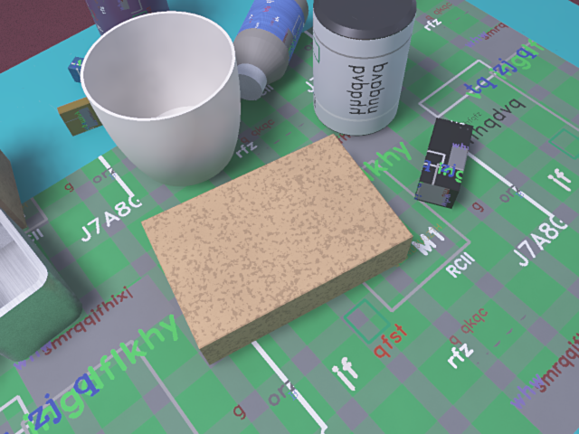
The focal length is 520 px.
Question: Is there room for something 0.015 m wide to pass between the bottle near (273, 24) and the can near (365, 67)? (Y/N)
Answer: Y.

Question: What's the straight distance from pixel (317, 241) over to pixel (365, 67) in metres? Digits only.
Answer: 0.132

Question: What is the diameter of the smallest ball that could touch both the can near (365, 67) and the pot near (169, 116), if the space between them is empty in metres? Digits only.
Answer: 0.061

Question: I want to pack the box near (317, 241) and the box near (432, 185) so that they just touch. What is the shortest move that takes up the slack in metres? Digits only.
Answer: 0.036

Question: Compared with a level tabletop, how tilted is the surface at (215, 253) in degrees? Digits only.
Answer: 0

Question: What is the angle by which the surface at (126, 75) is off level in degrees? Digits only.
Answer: 85

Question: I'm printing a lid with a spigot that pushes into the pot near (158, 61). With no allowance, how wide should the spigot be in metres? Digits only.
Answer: 0.106

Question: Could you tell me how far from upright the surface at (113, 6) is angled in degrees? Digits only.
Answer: 0

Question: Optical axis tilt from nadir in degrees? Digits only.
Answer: 31

